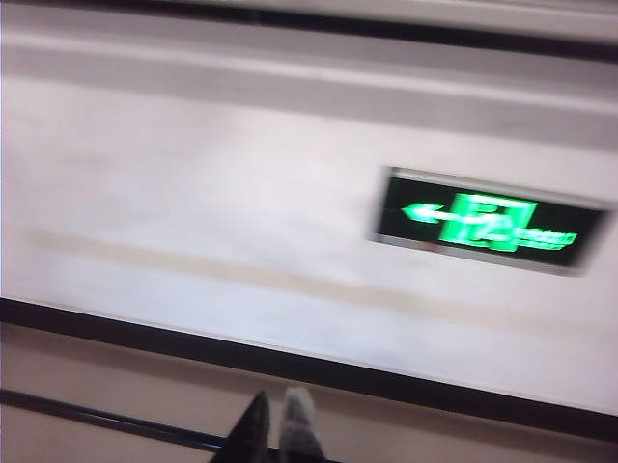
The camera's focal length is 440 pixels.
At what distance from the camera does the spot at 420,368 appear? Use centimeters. 102 centimeters
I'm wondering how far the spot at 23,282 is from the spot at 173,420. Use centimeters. 52 centimeters
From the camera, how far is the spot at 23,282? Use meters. 1.11 meters
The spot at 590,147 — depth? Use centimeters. 67 centimeters
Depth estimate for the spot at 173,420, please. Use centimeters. 100 centimeters
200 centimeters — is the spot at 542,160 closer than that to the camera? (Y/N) Y
